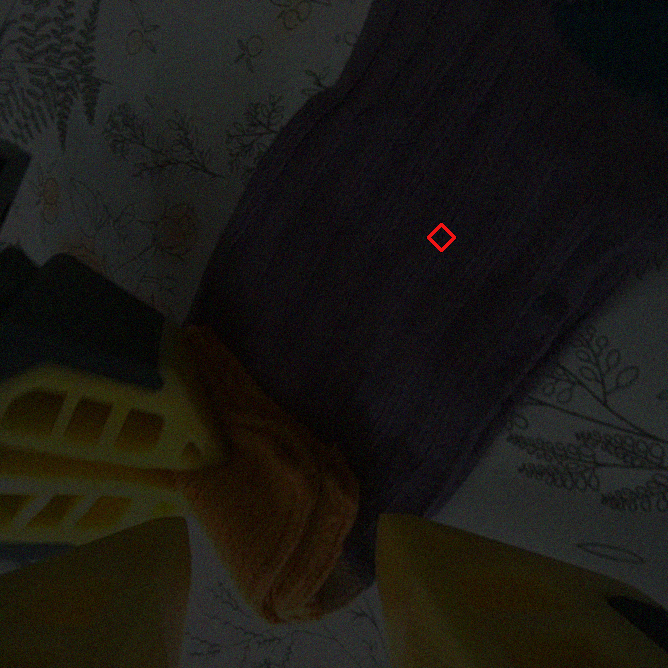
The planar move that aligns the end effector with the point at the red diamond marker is 3.6 cm to the right and 4.0 cm up.
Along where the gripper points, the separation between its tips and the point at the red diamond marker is 5.0 cm.
